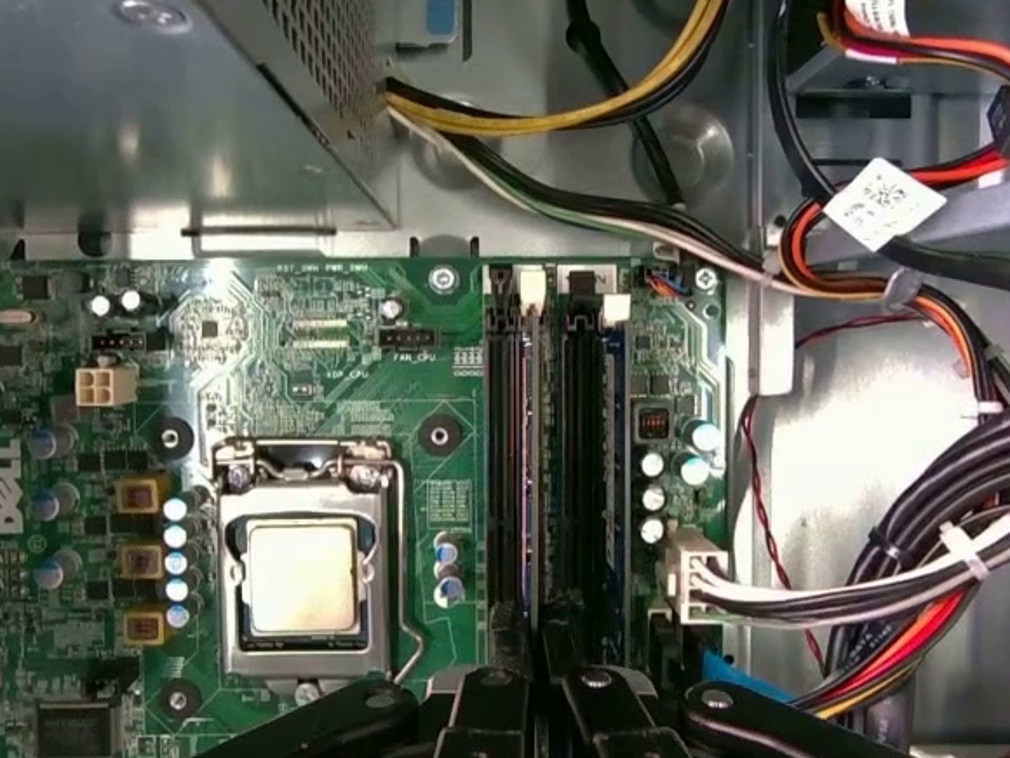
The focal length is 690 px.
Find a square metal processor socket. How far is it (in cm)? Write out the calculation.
Position in the image: (302, 560)
Edges: (300, 520), (304, 635)
Span in pixels = √((304 - 300)² + (635 - 520)²) = 115 px
Actual span ≈ 3.2 cm
Depth = focal length × actual span / span in pixels = 690 × 3.2 / 115 = 19.2 cm
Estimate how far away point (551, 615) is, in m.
0.140
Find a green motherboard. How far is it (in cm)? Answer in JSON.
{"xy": [115, 398], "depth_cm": 18.0}
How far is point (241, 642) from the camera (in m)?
0.190
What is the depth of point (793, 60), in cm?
18.9
